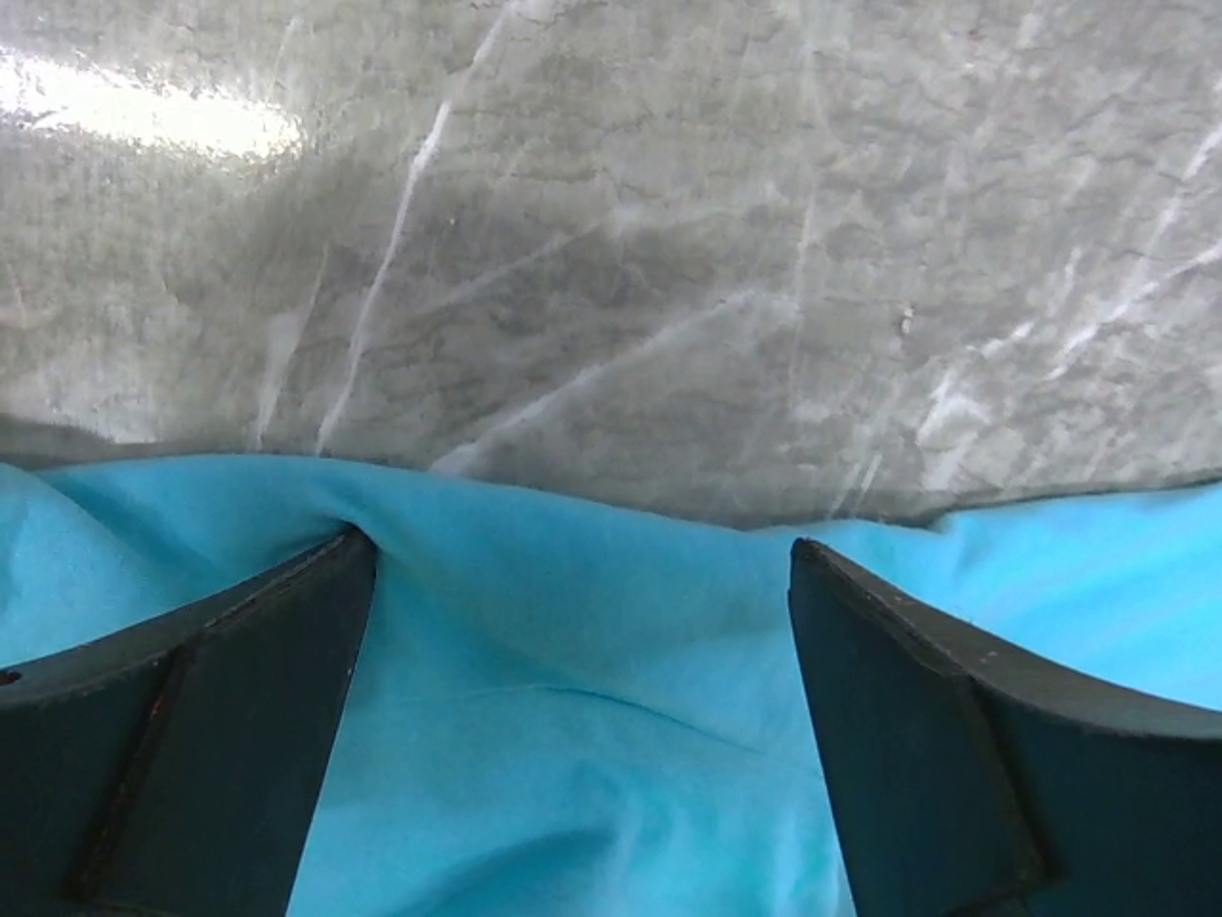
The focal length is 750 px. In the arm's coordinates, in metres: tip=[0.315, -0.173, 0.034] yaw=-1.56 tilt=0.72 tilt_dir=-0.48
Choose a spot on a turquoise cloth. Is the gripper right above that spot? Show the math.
Turquoise cloth: at (575, 734)
Spot straight below the gripper: (554, 526)
Gap right in the image ≈ 0.004 m
Gap up in the image ≈ -0.053 m
Image right, in the arm's axes = (cos(yaw), sin(yaw)) = (cos(-1.56), sin(-1.56)) = (0.011, -1.000)
Image up, in the arm's axes = (-sin(yaw), cos(yaw)) = (1.000, 0.011)
Move = gap right · image right + gap up · image up = 0.004 · (0.011, -1.000) + (-0.053) · (1.000, 0.011) = (-0.053, -0.005) m
Target = tip + move = (0.315, -0.173) + (-0.053, -0.005) = (0.262, -0.178) m
Length of the move = √((-0.053)² + (-0.005)²) = 0.053 m
Lined up (within 0.02 m)? 0.053 ≥ 0.02, so no
